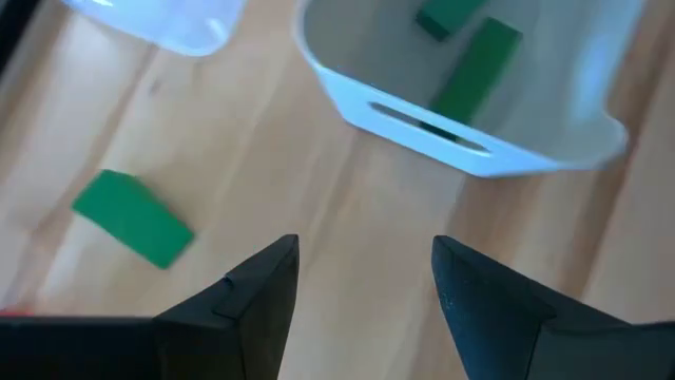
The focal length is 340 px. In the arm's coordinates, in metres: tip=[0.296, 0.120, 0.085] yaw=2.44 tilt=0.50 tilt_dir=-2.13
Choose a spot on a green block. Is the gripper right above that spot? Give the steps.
Green block: pixel (116, 201)
Going straight down, the gripper lands at: (370, 247)
Error right in the picture ≈ -0.149 m
Error up in the picture ≈ 0.028 m
Picture right, in the arm's axes = (cos(yaw), sin(yaw)) = (cos(2.44), sin(2.44)) = (-0.764, 0.645)
Picture up, in the arm's axes = (-sin(yaw), cos(yaw)) = (-0.645, -0.764)
Move = error right · picture right + error up · picture up = -0.149 · (-0.764, 0.645) + 0.028 · (-0.645, -0.764) = (0.096, -0.117) m
New position = tip + move = (0.296, 0.120) + (0.096, -0.117) = (0.392, 0.003) m
Length of the move = √(0.096² + (-0.117)²) = 0.151 m
Lined up (within 0.02 m)? 0.151 ≥ 0.02, so no
